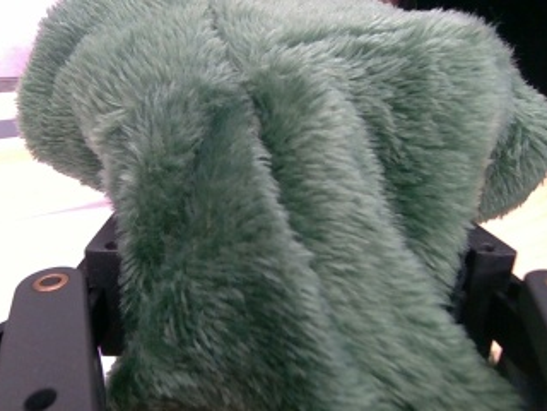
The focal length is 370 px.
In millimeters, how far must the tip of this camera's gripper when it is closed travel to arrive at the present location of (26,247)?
213

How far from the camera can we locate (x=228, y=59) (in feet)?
0.23

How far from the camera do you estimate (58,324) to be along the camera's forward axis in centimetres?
6.2

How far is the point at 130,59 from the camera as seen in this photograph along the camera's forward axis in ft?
0.23

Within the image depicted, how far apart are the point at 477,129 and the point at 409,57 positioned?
1.8 centimetres

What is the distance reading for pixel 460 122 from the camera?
0.07 m

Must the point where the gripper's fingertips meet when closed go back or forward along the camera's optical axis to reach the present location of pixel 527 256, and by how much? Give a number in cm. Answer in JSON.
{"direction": "forward", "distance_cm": 24.4}

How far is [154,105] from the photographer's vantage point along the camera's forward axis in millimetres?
67

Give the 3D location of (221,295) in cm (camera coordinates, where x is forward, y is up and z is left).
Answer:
(6.2, -1.5, 0.9)

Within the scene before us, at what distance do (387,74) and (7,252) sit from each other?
0.27 metres

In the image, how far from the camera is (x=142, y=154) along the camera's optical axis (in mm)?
67

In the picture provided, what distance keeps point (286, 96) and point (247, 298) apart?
36mm

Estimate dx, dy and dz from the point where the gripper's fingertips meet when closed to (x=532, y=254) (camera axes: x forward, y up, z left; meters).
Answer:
(0.247, -0.038, -0.236)

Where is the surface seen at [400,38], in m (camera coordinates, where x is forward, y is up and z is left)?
(0.072, 0.031, -0.024)

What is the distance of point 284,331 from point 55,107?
7.3 cm

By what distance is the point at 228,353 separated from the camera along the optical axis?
0.06m

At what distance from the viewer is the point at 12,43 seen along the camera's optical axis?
1391mm

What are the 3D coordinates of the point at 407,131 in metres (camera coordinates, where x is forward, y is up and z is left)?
(0.071, 0.014, -0.025)

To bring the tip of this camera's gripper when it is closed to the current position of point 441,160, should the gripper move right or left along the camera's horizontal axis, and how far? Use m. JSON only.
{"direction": "right", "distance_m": 0.031}

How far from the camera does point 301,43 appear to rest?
0.07 meters

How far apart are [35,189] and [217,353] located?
23.8 centimetres

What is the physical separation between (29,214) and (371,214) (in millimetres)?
267
